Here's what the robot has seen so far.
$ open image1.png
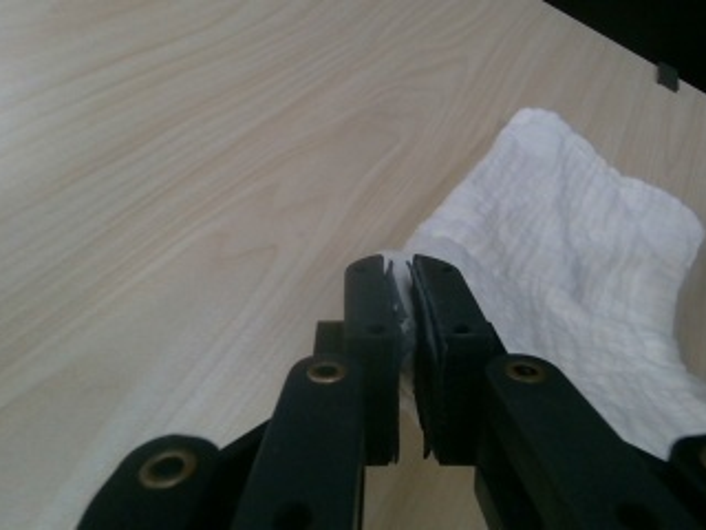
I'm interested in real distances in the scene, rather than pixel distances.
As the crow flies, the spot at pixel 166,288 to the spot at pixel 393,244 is 10.4 centimetres.
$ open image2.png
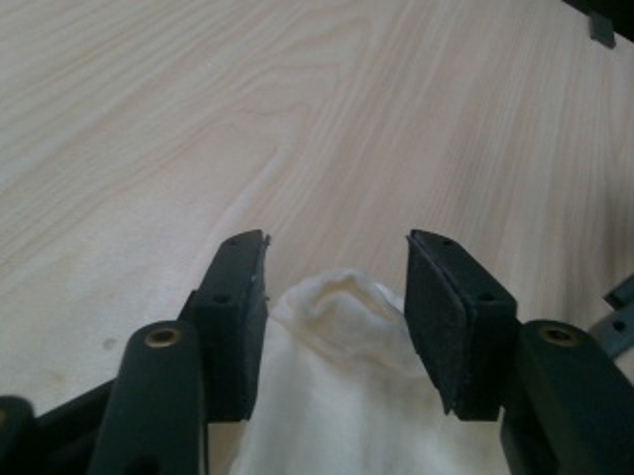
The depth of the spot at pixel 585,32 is 35.2 centimetres.
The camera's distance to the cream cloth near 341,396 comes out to 13.4 centimetres.
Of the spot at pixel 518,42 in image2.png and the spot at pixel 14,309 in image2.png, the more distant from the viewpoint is the spot at pixel 518,42 in image2.png.
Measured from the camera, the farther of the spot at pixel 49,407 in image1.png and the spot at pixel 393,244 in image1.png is the spot at pixel 393,244 in image1.png.
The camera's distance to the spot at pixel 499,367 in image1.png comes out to 7.2 centimetres.
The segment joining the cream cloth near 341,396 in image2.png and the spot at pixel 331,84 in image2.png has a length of 14.8 centimetres.
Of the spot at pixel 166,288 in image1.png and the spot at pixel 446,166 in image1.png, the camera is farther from the spot at pixel 446,166 in image1.png.
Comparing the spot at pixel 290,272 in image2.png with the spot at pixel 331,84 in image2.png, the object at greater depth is the spot at pixel 331,84 in image2.png.
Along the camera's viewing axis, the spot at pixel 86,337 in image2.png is 11.9 centimetres out.
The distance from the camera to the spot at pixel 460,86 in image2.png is 25.0 centimetres.
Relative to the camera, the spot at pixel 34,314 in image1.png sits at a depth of 16.5 centimetres.
